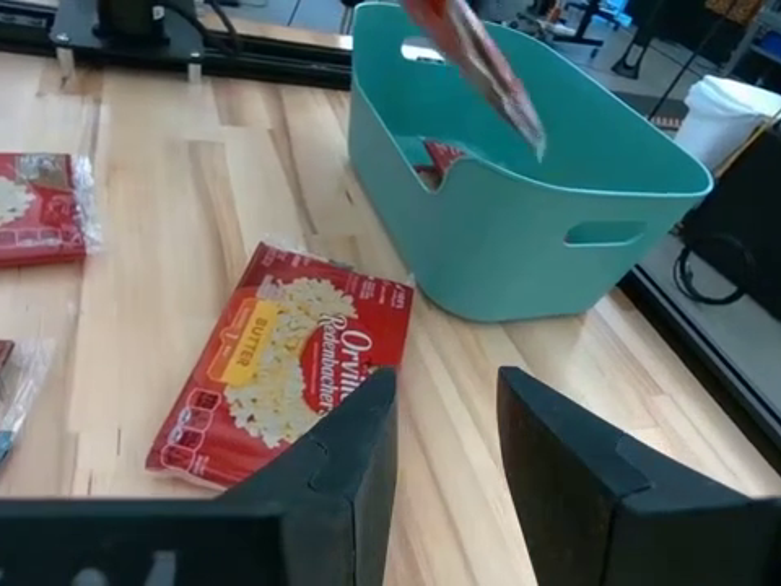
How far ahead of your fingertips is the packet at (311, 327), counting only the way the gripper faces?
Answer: Around 17.9cm
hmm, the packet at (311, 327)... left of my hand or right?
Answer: Left
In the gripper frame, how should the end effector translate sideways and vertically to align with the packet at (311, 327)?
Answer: Left: 6.3cm, down: 6.6cm
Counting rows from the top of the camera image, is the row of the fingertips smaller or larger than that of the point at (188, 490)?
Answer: Smaller
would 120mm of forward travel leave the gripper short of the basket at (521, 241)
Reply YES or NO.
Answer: YES
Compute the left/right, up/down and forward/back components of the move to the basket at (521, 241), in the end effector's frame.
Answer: Right: 5.5cm, down: 2.0cm, forward: 19.4cm
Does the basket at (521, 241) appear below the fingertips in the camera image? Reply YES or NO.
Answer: NO
